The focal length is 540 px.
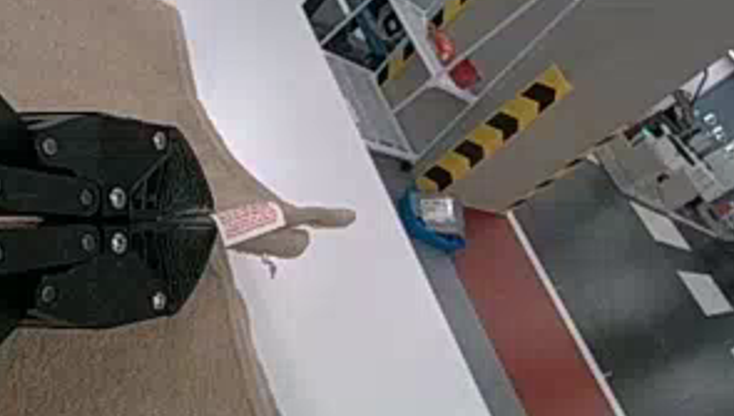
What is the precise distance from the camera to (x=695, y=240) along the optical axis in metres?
8.037

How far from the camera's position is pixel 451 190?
2.533m

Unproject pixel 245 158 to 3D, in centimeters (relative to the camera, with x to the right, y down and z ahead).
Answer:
(-9.6, -4.0, 43.7)

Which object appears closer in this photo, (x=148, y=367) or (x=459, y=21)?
(x=148, y=367)

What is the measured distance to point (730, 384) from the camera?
4528 millimetres

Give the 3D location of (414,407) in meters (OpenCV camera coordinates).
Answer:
(0.036, 0.148, 0.398)

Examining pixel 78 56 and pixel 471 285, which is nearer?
pixel 78 56

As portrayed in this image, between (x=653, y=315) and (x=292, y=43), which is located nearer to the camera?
(x=292, y=43)

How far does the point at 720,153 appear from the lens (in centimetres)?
1124.3

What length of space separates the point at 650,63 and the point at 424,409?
2.240 meters

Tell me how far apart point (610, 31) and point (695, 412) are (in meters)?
2.833

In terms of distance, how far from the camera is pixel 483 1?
2.361 meters

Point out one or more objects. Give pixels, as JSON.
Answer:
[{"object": "small white tag", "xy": [250, 220]}]

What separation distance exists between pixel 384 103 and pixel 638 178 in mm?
4815

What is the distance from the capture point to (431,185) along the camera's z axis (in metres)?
2.468

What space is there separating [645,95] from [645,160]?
4279 mm

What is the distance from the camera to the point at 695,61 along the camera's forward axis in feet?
7.572

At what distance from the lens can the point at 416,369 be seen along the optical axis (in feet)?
1.396
